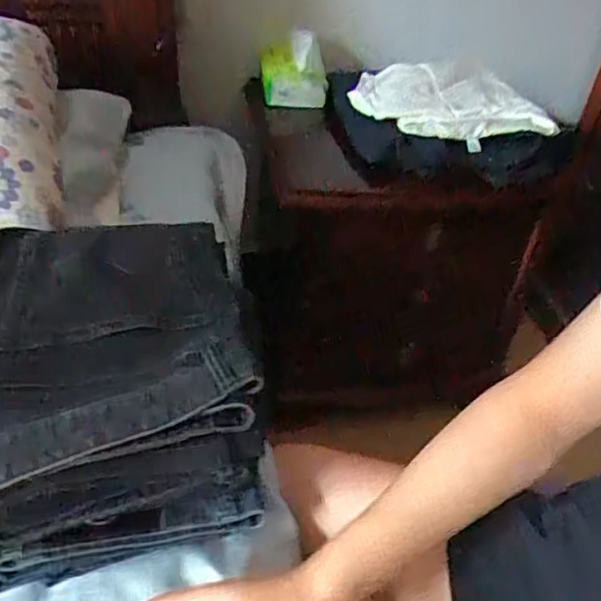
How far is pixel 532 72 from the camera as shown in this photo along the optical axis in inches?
44.94

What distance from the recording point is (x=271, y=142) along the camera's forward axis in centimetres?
100.8

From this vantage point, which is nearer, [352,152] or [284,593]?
[284,593]

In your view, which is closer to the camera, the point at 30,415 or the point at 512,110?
the point at 30,415

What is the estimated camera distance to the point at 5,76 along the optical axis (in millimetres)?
651

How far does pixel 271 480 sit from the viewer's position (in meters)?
0.529

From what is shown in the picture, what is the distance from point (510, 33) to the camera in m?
1.094

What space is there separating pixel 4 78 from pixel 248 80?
1.502 ft

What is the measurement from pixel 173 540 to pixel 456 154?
2.096ft

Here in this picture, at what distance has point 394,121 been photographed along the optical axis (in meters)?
0.908

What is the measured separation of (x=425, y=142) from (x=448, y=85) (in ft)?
0.472

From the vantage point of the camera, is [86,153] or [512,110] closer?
[86,153]

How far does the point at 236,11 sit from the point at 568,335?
589 millimetres

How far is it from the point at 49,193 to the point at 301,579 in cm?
41.6

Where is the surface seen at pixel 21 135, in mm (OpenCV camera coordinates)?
(-275, -162, 601)

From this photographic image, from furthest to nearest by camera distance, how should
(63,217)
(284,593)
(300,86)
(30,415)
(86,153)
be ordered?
(300,86) → (86,153) → (63,217) → (30,415) → (284,593)

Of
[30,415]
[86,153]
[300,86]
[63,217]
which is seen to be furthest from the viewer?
[300,86]

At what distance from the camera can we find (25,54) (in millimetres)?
701

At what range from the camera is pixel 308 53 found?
3.250 ft

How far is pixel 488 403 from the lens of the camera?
17.01 inches

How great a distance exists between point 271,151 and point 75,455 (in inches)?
28.58

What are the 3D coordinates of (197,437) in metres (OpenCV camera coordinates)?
(-0.071, 0.095, 0.421)

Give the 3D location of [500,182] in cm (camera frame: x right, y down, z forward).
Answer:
(28.5, -16.8, 86.7)
